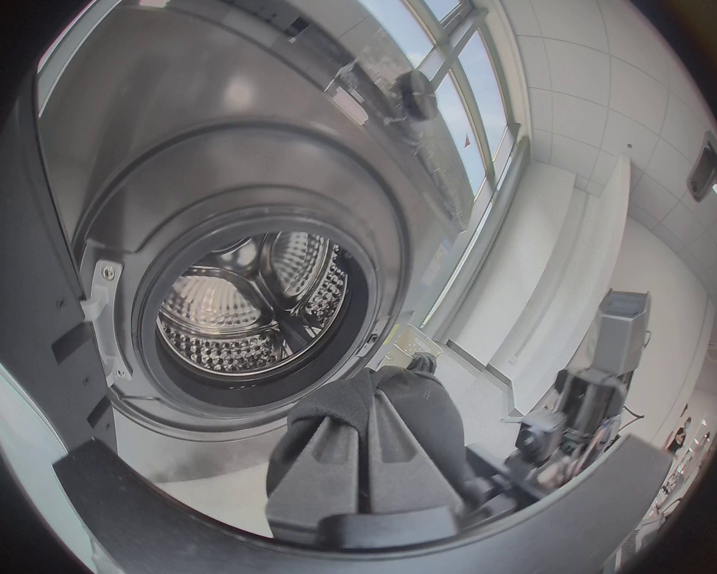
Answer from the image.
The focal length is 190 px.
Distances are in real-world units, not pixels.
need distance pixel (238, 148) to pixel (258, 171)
Looks like 0.024 meters.
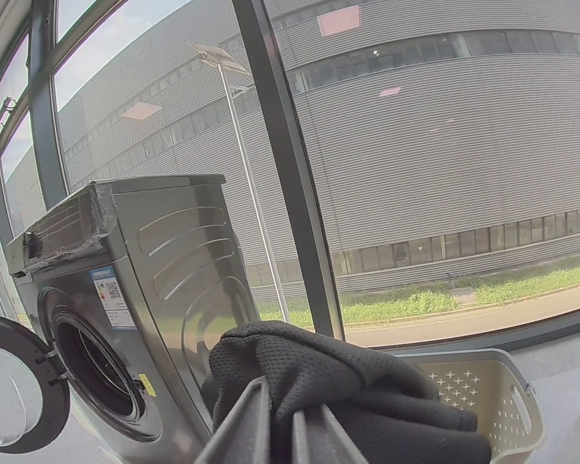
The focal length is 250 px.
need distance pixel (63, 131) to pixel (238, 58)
Looks like 1.310 meters.
